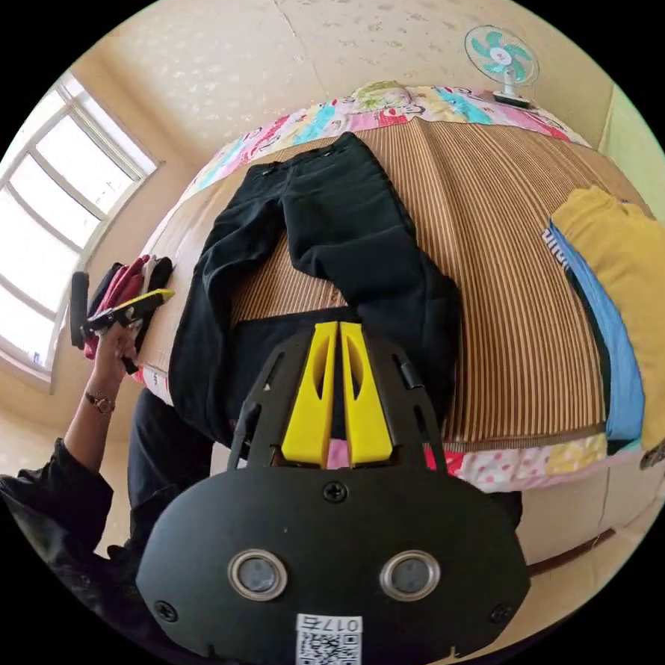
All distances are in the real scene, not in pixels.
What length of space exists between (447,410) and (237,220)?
500mm

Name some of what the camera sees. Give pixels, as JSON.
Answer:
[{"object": "pants", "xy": [342, 211]}, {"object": "small fan", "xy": [503, 51]}, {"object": "window", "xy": [44, 211]}]

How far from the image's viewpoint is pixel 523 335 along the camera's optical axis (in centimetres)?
16.6

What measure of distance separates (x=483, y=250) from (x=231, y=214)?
502 millimetres

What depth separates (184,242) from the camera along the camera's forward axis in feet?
1.832

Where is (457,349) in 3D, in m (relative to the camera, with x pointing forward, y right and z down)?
(0.189, 0.126, 0.017)

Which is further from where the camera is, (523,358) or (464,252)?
(464,252)

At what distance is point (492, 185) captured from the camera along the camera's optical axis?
0.244m

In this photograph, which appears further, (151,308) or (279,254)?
(151,308)

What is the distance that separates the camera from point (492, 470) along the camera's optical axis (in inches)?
5.66

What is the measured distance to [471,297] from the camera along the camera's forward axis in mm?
202

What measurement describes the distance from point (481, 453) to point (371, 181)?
0.421 meters

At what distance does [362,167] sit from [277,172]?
25.6cm

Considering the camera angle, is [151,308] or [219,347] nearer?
[219,347]

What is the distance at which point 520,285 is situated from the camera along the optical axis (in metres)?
0.184

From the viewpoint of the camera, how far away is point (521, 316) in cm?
17.3

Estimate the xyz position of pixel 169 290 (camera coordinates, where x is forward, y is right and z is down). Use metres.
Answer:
(0.463, -0.441, -0.113)

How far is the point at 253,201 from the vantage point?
15.61 inches
